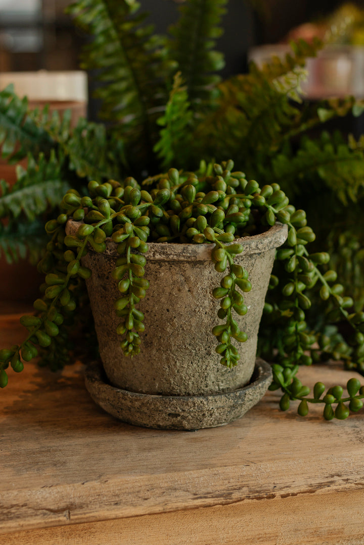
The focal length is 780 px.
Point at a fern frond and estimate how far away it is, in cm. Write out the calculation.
Position in the image: (174, 127)
Opposite edges: (168, 168), (180, 73)
Size in pixels = √((180 - 168)² + (168 - 73)²) = 96 px
True size ≈ 7.6 cm
Depth = focal length · true size / size in pixels = 780 · 7.6 / 96 = 61.8 cm
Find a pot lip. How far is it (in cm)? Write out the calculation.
Position in the image: (197, 249)
Opposite edges: (67, 232), (285, 239)
Size in pixels = √((285 - 67)² + (239 - 232)²) = 218 px
True size ≈ 13.0 cm
Depth = focal length · true size / size in pixels = 780 · 13.0 / 218 = 46.5 cm
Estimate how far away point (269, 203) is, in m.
0.50
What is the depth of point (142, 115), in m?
0.69
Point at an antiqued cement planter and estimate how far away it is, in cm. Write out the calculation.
Position in the image: (179, 318)
Opposite edges: (103, 363), (285, 237)
Size in pixels = √((285 - 103)² + (363 - 237)²) = 221 px
True size ≈ 13.7 cm
Depth = focal length · true size / size in pixels = 780 · 13.7 / 221 = 48.4 cm
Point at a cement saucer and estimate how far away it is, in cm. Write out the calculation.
Position in the image: (177, 404)
Opposite edges: (96, 401), (262, 396)
Size in pixels = √((262 - 96)² + (401 - 396)²) = 166 px
True size ≈ 10.5 cm
Depth = focal length · true size / size in pixels = 780 · 10.5 / 166 = 49.3 cm
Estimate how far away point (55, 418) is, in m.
0.52
